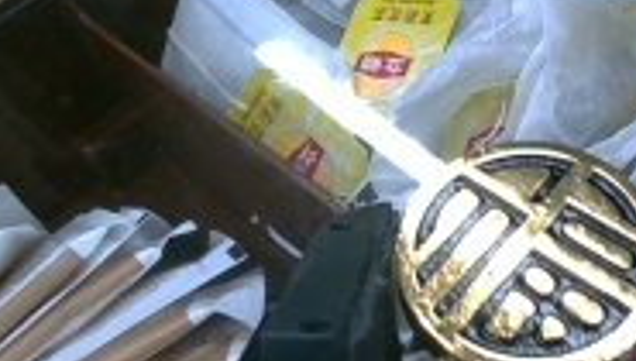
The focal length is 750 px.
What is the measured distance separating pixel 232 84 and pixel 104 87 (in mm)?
38

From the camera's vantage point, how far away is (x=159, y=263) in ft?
0.504

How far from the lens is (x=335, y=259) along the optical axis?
0.086 m

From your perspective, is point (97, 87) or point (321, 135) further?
point (97, 87)

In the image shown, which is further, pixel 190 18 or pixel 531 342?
pixel 190 18

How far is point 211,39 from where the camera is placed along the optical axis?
0.175 meters

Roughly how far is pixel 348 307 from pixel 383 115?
0.087 meters

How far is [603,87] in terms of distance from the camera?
14.9 cm

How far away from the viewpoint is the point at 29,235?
158 millimetres

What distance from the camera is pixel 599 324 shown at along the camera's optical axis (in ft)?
0.266

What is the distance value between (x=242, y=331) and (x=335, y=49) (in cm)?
6.9

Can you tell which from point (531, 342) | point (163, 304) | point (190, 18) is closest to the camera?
point (531, 342)

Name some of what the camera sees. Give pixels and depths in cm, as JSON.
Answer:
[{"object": "gold medallion", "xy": [531, 263], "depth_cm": 8.8}]

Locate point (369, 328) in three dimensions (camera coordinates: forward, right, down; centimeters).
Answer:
(7.6, 0.5, 1.5)

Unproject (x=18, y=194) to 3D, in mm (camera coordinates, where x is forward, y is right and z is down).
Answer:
(191, -67, 3)

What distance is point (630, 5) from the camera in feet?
0.488

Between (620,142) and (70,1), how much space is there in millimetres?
118

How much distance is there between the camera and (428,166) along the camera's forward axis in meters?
0.140
